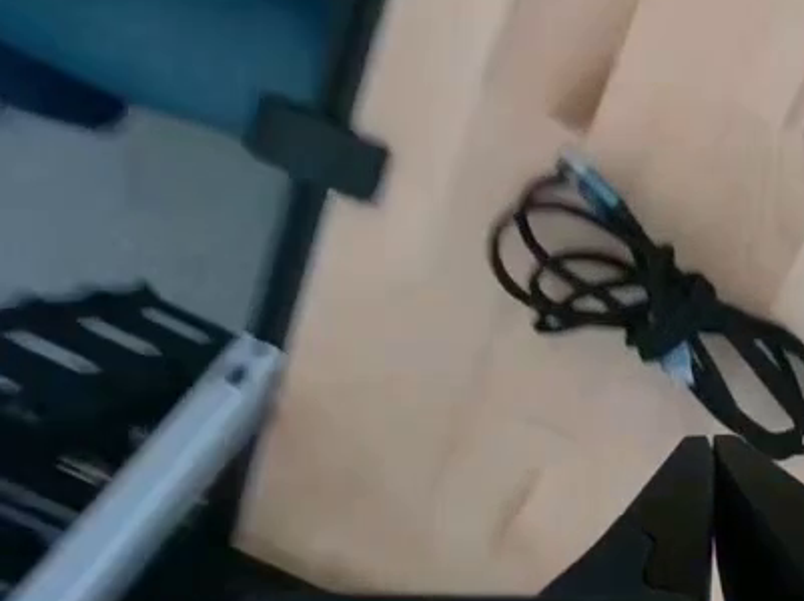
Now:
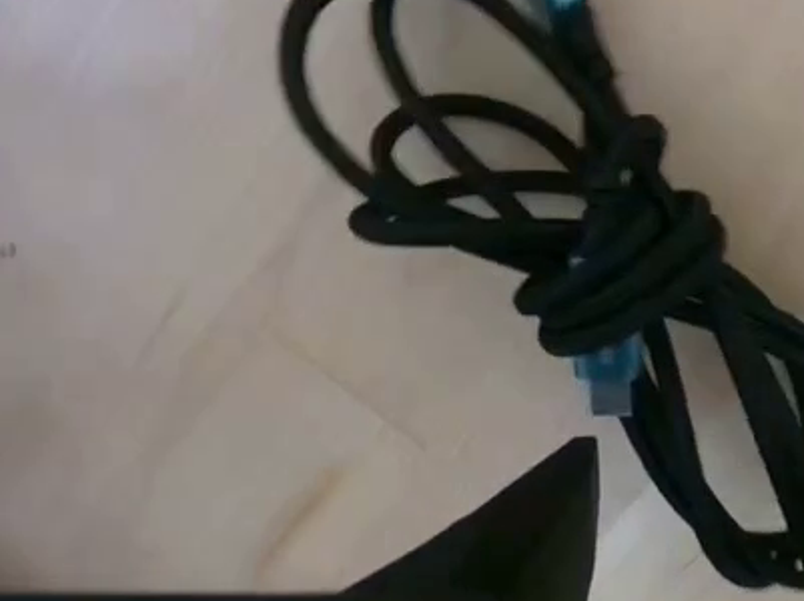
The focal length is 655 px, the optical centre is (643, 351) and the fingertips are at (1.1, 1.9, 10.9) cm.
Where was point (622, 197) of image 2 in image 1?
[662, 285]
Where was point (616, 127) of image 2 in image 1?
[650, 257]
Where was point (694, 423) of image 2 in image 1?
[727, 382]
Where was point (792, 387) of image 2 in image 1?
[771, 353]
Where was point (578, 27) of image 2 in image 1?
[622, 213]
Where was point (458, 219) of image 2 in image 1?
[585, 314]
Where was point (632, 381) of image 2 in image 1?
[690, 366]
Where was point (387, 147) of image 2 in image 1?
[536, 287]
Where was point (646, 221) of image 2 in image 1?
[676, 292]
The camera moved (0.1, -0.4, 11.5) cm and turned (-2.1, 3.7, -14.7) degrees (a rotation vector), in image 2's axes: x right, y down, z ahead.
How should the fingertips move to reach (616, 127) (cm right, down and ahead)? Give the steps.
Same point in image 1: (650, 257)
Lens distortion: small
With the camera's turn undone = (650, 257) rotated by (2.1, -3.7, 14.7) degrees = (635, 232)
Parallax in y = 232 − 127 = 105 px
Pixels from centre = 232 − 351 = -119 px
Depth = (focal length × move down − pixels from centre × move ahead) / parallax = (655 × (-0.4) − (-119) × 11.5) / 105 = (-262 − (-1368.5)) / 105 = 1106.5 / 105 = 10.5 cm
Right of the camera = (x − centre x) × depth / focal length = (616 − 643) × 10.5 / 655 = -0.4 cm
Down from the camera = (y − centre y) × depth / focal length = (127 − 351) × 10.5 / 655 = -3.6 cm
Offset = (right, down, depth) − fingertips = (-0.4, -3.6, 10.5) − (1.1, 1.9, 10.9) = (-1.5, -5.5, -0.4) cm
Between the fingers? no
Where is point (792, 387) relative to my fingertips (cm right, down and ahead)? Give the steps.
Same point in image 1: (771, 353)
Lens distortion: small
With the camera's turn undone = (771, 353) rotated by (2.1, -3.7, 14.7) degrees = (726, 356)
Parallax in x = 726 − 792 = -66 px
Pixels from centre = 726 − 643 = 83 px
Depth = (focal length × move right − pixels from centre × move ahead) / parallax = (655 × 0.1 − 83 × 11.5) / (-66) = (65.5 − 954.5) / (-66) = -889 / (-66) = 13.5 cm
Right of the camera = (x − centre x) × depth / focal length = (792 − 643) × 13.5 / 655 = 3.1 cm
Down from the camera = (y − centre y) × depth / focal length = (387 − 351) × 13.5 / 655 = 0.7 cm
Offset = (right, down, depth) − fingertips = (3.1, 0.7, 13.5) − (1.1, 1.9, 10.9) = (2.0, -1.2, 2.6) cm
Between the fingers? no
